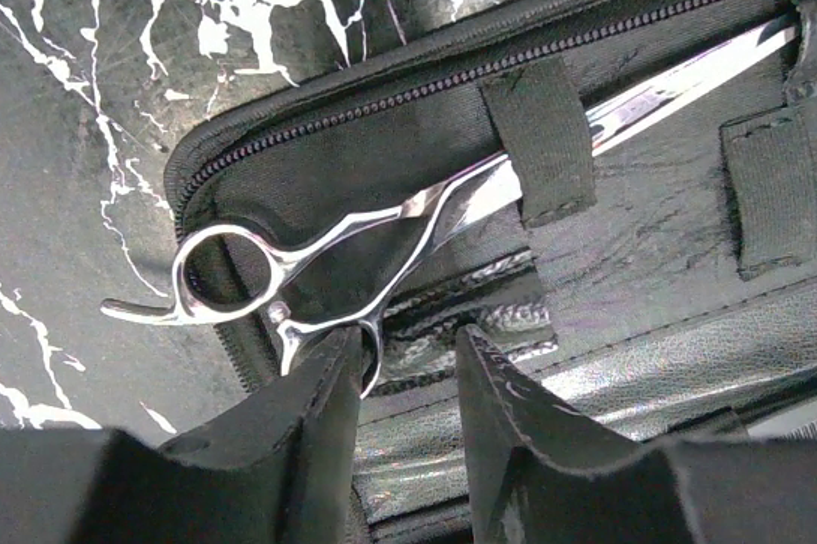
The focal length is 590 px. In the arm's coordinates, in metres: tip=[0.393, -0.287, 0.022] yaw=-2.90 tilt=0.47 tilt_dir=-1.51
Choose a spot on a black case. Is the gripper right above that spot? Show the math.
Black case: at (723, 277)
Spot straight below the gripper: (409, 335)
Error right in the image ≈ 0.081 m
Error up in the image ≈ 0.014 m
Image right, in the arm's axes = (cos(yaw), sin(yaw)) = (cos(-2.90), sin(-2.90)) = (-0.971, -0.239)
Image up, in the arm's axes = (-sin(yaw), cos(yaw)) = (0.239, -0.971)
Move = error right × image right + error up × image up = 0.081 × (-0.971, -0.239) + 0.014 × (0.239, -0.971) = (-0.075, -0.033) m
New position = tip + move = (0.393, -0.287) + (-0.075, -0.033) = (0.318, -0.320) m
Distance to move = √((-0.075)² + (-0.033)²) = 0.082 m
Lined up (within 0.02 m)? 0.082 ≥ 0.02, so no
